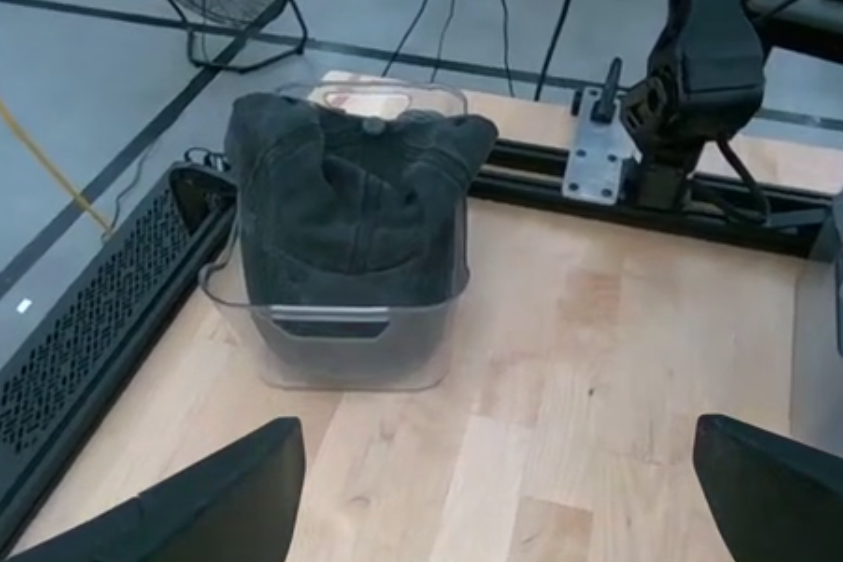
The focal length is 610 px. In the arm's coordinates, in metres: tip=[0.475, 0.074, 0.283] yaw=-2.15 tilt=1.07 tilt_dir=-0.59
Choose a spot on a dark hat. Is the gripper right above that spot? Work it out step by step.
Dark hat: at (348, 183)
Going straight down, the gripper lands: below the image
Gap right in the image ≈ -0.069 m
Gap up in the image ≈ 0.293 m
Image right, in the arm's axes = (cos(yaw), sin(yaw)) = (cos(-2.15), sin(-2.15)) = (-0.547, -0.837)
Image up, in the arm's axes = (-sin(yaw), cos(yaw)) = (0.837, -0.547)
Move = gap right × image right + gap up × image up = -0.069 × (-0.547, -0.837) + 0.293 × (0.837, -0.547) = (0.283, -0.103) m
Goal = tip + move = (0.475, 0.074) + (0.283, -0.103) = (0.758, -0.029) m
Length of the move = √(0.283² + (-0.103)²) = 0.301 m
Lined up (within 0.02 m)? 0.301 ≥ 0.02, so no
